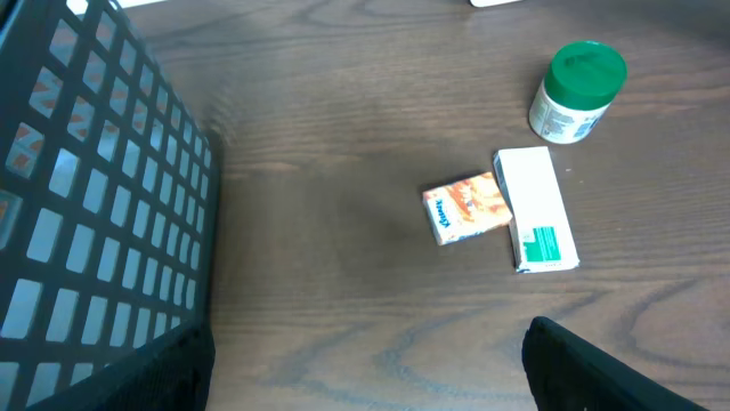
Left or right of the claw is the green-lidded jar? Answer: right
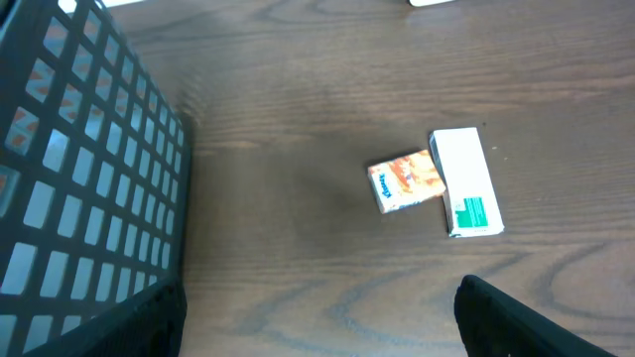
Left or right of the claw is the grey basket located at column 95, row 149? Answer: left
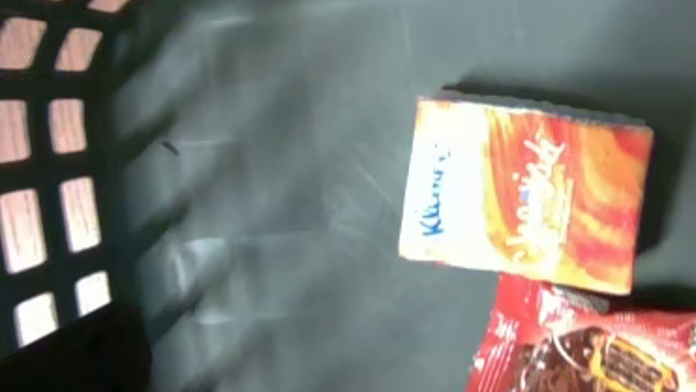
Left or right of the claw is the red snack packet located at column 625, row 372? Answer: right
